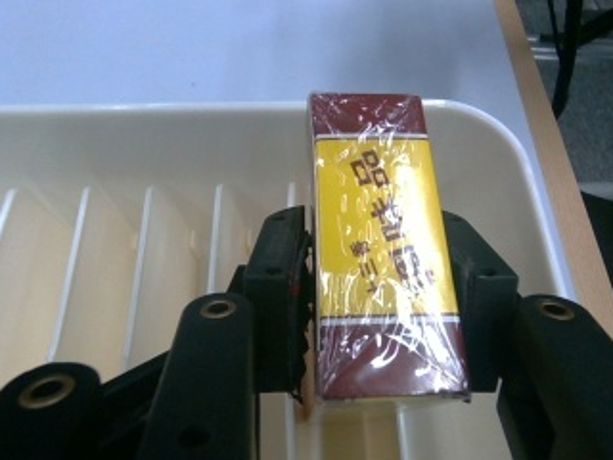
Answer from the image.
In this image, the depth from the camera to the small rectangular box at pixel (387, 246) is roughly 6.2 centimetres.
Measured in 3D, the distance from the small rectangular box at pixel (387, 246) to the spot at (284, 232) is 3.3 centimetres.
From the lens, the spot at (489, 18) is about 29.0 centimetres away.
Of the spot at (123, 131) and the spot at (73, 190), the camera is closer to the spot at (123, 131).
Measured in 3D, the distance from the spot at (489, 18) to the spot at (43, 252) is 30.9 centimetres.
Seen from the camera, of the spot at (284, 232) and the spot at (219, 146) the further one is the spot at (219, 146).
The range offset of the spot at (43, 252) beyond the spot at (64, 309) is 2.5 centimetres.
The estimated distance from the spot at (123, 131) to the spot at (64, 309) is 6.0 centimetres.
